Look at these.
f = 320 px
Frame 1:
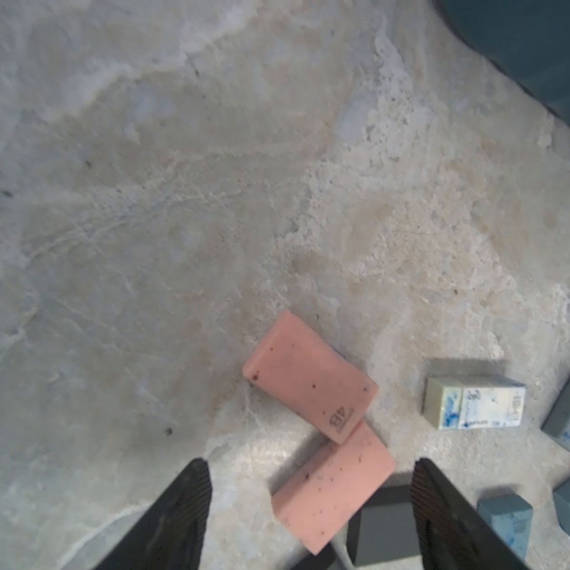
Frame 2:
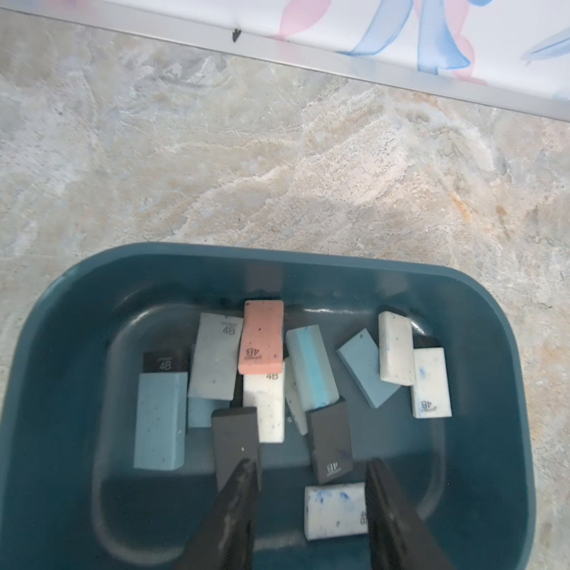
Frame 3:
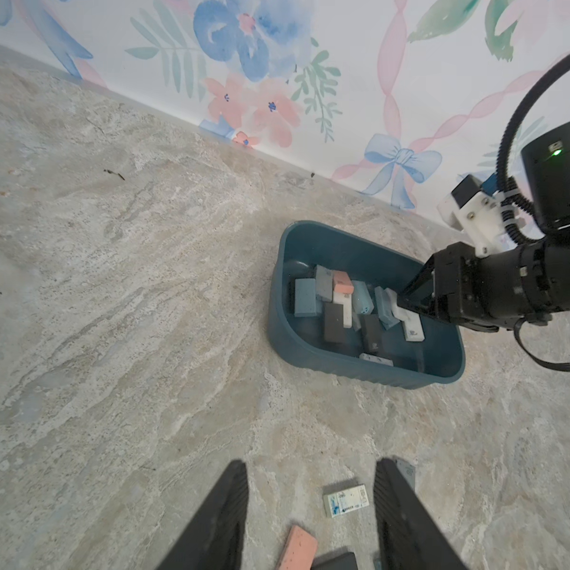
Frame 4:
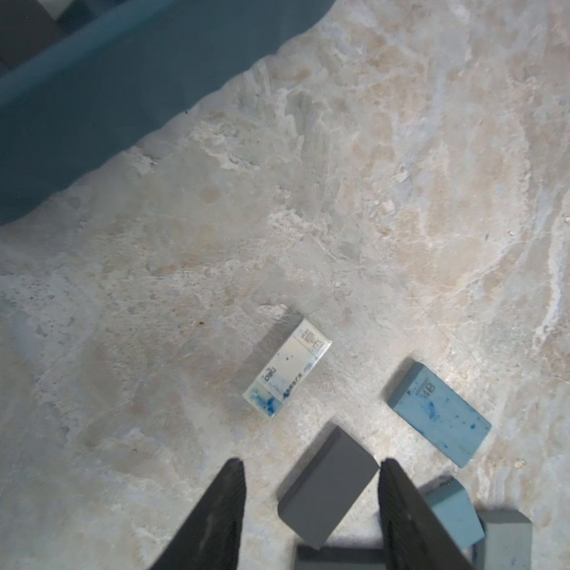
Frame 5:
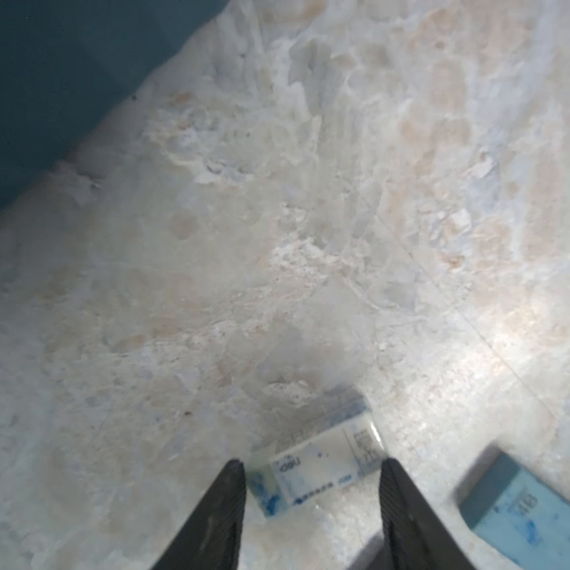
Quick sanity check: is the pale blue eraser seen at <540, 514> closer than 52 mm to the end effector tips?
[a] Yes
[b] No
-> b
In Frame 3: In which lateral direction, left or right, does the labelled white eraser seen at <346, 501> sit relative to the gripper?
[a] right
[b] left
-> a
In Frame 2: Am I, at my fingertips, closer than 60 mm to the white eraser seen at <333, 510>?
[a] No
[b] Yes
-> a
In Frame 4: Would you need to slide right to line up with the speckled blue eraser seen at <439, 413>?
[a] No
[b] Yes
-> b
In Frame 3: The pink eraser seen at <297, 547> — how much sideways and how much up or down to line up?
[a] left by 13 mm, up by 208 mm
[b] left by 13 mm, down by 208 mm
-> b
